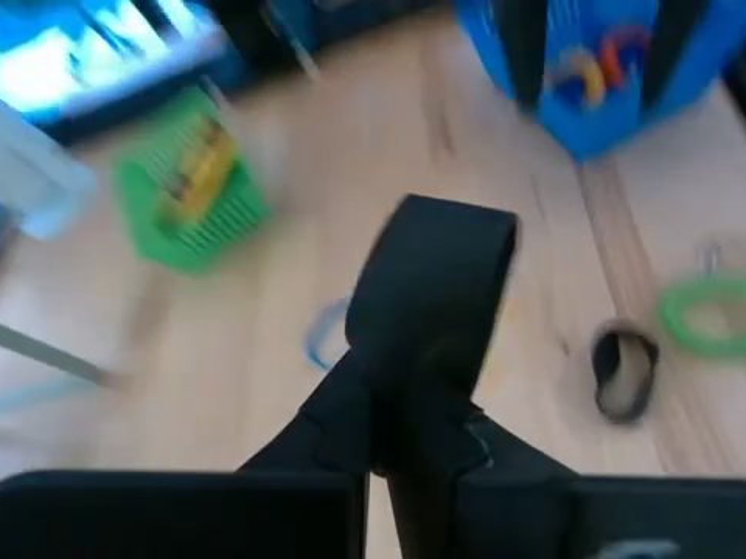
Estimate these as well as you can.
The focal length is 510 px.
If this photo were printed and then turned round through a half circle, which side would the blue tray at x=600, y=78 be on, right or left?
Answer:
Left.
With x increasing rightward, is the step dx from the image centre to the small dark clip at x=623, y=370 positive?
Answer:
Yes.
